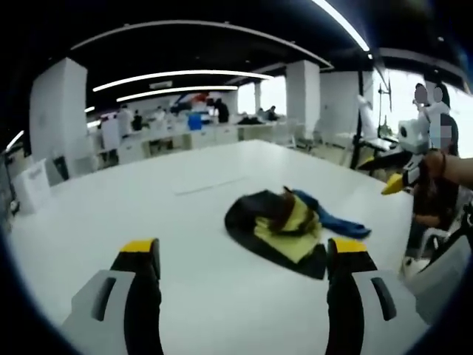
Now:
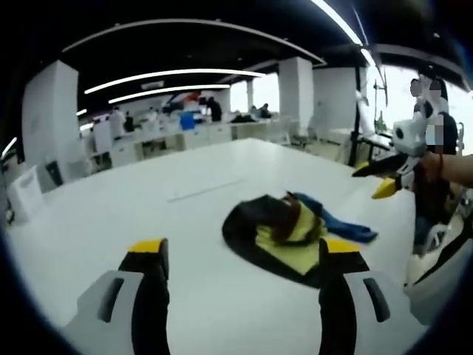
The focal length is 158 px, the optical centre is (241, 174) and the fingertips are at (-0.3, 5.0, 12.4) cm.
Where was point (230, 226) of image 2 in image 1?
[232, 217]
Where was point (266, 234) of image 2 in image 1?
[264, 224]
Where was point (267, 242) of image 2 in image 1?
[264, 232]
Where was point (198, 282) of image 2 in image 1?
[200, 267]
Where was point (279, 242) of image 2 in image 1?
[275, 232]
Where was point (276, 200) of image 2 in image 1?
[276, 195]
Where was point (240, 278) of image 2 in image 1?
[239, 264]
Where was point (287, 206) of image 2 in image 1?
[284, 200]
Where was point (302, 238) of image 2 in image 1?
[295, 228]
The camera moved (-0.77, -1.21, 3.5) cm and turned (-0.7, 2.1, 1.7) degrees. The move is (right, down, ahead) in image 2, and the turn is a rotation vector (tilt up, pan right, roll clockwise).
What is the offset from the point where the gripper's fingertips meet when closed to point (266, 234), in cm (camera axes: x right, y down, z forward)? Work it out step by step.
Same point in image 1: (264, 224)
Lens distortion: too large to triangulate
Estimated depth ~ 27.5 cm
Right of the camera ~ 4.5 cm
Down from the camera ~ 11.1 cm
Offset = (right, down, depth) - fingertips = (4.5, 11.1, 27.5) - (-0.3, 5.0, 12.4) = (4.8, 6.1, 15.1) cm
Would closing now pinch that exact spot? no
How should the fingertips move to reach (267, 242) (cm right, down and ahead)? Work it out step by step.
Same point in image 1: (264, 232)
Lens distortion: too large to triangulate
Estimated depth ~ 27.0 cm
Right of the camera ~ 4.7 cm
Down from the camera ~ 12.6 cm
Offset = (right, down, depth) - fingertips = (4.7, 12.6, 27.0) - (-0.3, 5.0, 12.4) = (5.0, 7.6, 14.6) cm
Would closing now pinch that exact spot? no
